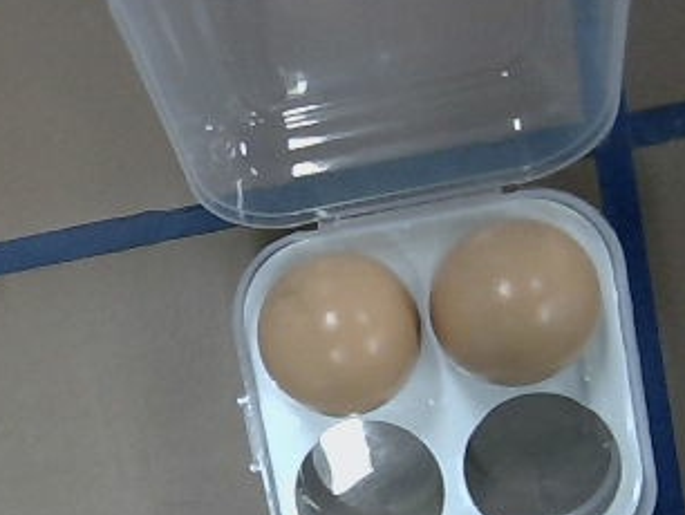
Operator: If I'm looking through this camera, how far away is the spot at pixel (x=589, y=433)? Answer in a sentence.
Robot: Relative to the camera, the spot at pixel (x=589, y=433) sits at a depth of 11.0 inches.
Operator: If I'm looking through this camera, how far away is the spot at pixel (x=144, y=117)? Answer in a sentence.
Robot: Relative to the camera, the spot at pixel (x=144, y=117) sits at a depth of 12.1 inches.
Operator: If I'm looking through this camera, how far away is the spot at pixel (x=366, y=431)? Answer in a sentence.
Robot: Relative to the camera, the spot at pixel (x=366, y=431) sits at a depth of 11.0 inches.
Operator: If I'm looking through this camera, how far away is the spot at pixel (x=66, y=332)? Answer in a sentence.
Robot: Relative to the camera, the spot at pixel (x=66, y=332) sits at a depth of 12.3 inches.
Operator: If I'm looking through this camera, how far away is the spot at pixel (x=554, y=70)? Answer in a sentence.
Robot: Relative to the camera, the spot at pixel (x=554, y=70) sits at a depth of 11.6 inches.
